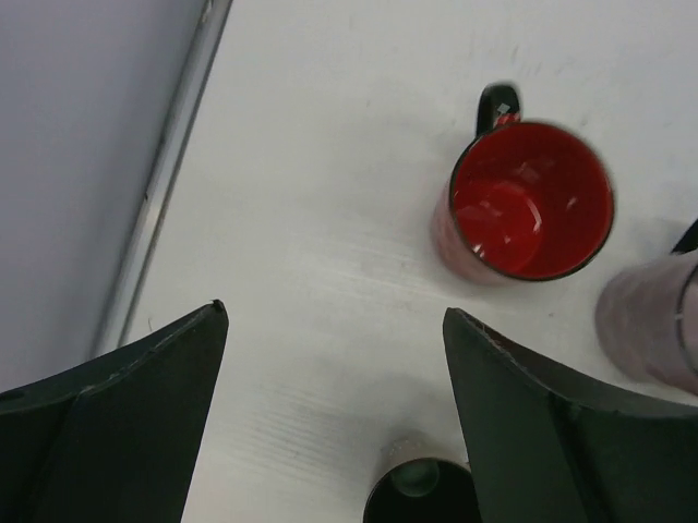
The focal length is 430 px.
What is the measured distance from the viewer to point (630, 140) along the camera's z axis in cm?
31.4

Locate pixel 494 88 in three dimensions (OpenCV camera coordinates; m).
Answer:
(0.085, -0.102, 0.246)

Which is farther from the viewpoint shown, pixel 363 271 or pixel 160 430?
pixel 363 271

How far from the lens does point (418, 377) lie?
0.301m

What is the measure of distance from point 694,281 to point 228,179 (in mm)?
298

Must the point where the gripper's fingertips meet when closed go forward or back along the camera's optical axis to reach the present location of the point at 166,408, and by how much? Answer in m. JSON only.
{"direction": "back", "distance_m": 0.046}

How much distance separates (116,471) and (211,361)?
0.055 m

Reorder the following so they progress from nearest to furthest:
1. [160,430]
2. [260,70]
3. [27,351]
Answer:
[160,430]
[27,351]
[260,70]

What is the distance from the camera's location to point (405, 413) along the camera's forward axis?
29.8 centimetres

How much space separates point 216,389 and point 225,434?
0.104ft

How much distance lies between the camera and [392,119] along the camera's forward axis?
32.5 centimetres

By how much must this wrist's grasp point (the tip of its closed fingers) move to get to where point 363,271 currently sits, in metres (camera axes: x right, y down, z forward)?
(0.017, -0.013, 0.162)

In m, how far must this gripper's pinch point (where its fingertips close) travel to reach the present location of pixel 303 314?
0.164

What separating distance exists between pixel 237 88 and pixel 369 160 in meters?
0.119

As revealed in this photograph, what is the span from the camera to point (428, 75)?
0.327 metres

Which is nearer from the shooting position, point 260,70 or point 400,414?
point 400,414

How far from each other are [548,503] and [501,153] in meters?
0.224

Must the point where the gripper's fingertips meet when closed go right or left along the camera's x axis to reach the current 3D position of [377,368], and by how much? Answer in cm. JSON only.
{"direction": "right", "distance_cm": 2.7}

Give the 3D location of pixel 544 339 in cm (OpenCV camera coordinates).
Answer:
(13.9, 5.1, 30.0)

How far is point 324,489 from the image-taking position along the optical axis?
295mm

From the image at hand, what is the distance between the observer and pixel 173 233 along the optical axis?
322 millimetres

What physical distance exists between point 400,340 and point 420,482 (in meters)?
0.097

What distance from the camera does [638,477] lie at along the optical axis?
0.176ft

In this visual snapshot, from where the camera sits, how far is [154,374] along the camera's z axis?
97mm

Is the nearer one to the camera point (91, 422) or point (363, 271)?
point (91, 422)

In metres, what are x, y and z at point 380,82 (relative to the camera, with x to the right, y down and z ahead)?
(0.026, -0.142, 0.328)

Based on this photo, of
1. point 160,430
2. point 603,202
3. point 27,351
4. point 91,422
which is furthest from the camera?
point 27,351
